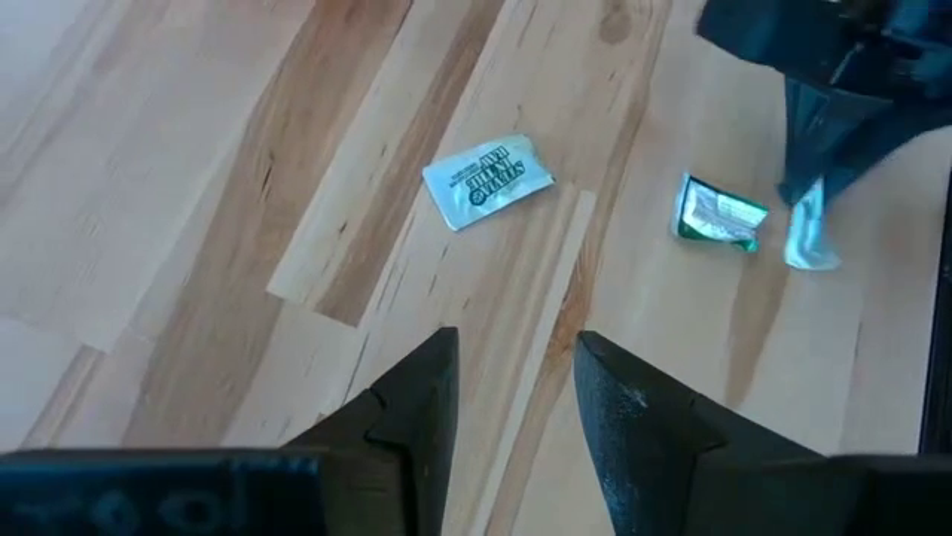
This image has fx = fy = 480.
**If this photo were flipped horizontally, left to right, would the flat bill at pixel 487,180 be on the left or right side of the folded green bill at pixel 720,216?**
right

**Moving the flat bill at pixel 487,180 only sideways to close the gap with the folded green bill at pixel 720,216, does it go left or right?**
right

